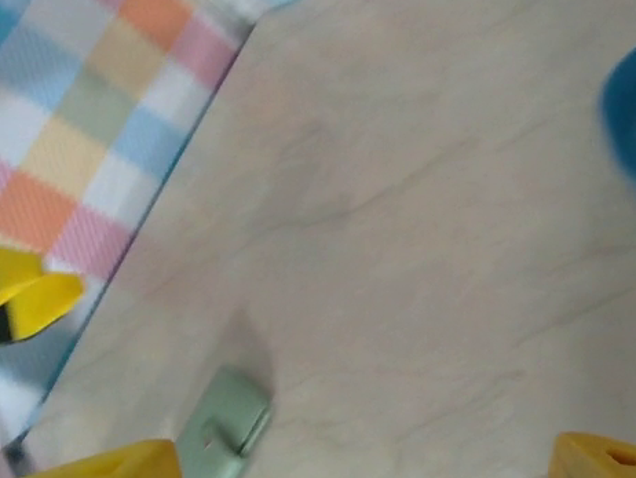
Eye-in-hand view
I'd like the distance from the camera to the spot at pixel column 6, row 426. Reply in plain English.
About 763 millimetres from the camera.
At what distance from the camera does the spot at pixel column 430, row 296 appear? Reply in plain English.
About 352 millimetres from the camera.
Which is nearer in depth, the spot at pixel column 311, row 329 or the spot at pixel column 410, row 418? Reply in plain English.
Going with the spot at pixel column 410, row 418.
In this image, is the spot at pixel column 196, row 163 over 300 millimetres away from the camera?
yep
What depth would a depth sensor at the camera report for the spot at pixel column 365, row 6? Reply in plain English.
Depth: 631 millimetres.
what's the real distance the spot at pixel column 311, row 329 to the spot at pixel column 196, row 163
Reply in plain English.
My estimate is 411 millimetres.
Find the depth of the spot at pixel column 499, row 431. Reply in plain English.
275 millimetres, roughly.
